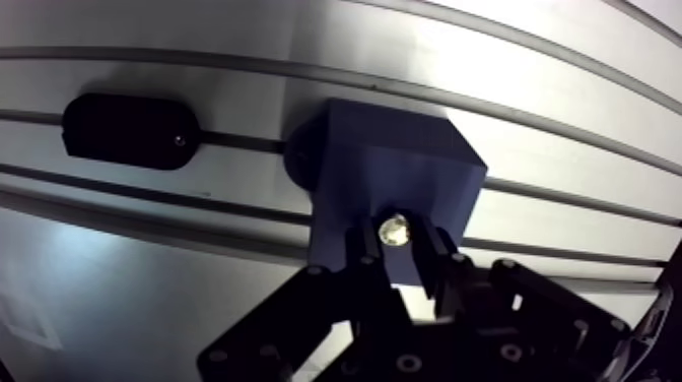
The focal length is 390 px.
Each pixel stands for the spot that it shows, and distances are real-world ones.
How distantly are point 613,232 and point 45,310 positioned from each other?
21.76 inches

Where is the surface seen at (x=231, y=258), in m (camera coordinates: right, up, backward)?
(-0.067, -0.045, -0.270)

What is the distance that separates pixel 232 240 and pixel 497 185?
194 millimetres

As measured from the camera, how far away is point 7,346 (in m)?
0.365

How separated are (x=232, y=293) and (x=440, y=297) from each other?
0.193 m

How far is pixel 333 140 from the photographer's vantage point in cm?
16.7

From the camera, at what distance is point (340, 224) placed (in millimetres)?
185

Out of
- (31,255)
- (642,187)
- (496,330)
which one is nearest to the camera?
(496,330)

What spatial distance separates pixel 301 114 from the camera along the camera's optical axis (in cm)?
23.1

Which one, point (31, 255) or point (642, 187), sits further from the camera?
point (31, 255)

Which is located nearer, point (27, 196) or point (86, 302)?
point (27, 196)

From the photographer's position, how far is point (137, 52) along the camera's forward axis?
215mm

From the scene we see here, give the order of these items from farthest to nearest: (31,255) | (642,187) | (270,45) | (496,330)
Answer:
(31,255), (642,187), (270,45), (496,330)

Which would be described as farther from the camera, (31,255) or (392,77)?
(31,255)

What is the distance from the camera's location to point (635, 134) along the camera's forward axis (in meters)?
0.227

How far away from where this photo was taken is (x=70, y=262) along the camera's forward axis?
0.280m

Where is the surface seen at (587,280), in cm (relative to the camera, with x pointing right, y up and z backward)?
(24.1, -7.9, -29.5)

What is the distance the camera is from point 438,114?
0.750ft

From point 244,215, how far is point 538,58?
0.223 metres

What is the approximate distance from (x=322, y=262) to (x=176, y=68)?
0.473 feet

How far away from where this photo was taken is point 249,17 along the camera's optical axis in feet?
0.663

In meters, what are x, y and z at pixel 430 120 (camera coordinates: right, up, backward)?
(0.060, 0.043, -0.217)

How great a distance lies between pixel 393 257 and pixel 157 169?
0.512 ft
